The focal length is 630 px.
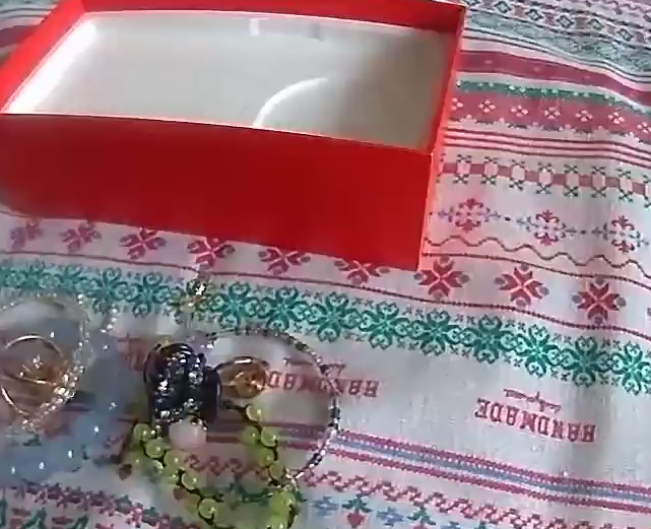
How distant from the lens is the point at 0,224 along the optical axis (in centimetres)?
25.2

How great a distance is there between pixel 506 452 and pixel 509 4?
10.17 inches

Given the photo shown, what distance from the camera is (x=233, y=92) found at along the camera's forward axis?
235 mm

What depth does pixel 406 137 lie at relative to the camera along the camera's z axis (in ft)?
0.700

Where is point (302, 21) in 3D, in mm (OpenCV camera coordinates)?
(-11, -102, 248)

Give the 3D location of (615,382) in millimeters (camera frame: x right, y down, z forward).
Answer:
(96, 37, 188)

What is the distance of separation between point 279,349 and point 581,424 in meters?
0.101

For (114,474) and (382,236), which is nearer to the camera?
(114,474)

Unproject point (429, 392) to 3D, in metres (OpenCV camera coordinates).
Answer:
(0.032, 0.040, 0.191)

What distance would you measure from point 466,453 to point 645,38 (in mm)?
271

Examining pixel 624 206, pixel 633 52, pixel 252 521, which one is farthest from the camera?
pixel 633 52

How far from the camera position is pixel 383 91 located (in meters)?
0.228

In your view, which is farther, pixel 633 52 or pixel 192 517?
pixel 633 52

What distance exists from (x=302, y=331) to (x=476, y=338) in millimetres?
58

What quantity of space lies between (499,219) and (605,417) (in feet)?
0.283

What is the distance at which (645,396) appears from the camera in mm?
185

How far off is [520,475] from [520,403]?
2.4cm

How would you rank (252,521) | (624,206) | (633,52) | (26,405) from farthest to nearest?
(633,52) > (624,206) > (26,405) > (252,521)

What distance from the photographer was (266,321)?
0.212 metres

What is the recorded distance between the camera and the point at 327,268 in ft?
0.738

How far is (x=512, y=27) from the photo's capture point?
0.300 metres

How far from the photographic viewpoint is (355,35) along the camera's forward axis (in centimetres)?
24.4

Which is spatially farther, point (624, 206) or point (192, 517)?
point (624, 206)
